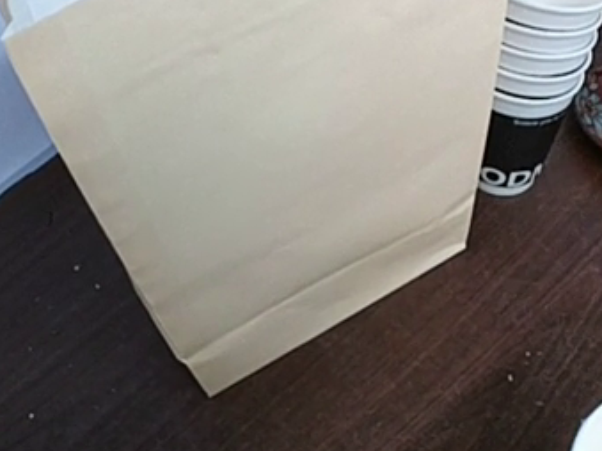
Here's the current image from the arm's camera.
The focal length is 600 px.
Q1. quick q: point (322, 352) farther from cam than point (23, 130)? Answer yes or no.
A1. no

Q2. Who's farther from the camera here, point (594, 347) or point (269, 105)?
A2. point (594, 347)

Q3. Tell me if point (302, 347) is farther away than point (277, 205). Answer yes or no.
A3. yes

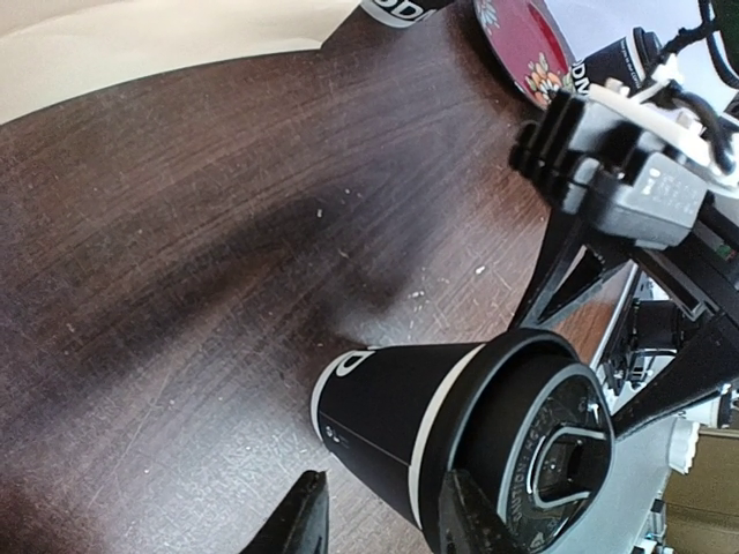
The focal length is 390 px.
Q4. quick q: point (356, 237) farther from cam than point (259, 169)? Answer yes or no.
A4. yes

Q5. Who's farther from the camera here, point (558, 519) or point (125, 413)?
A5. point (125, 413)

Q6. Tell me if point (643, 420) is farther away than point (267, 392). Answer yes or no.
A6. no

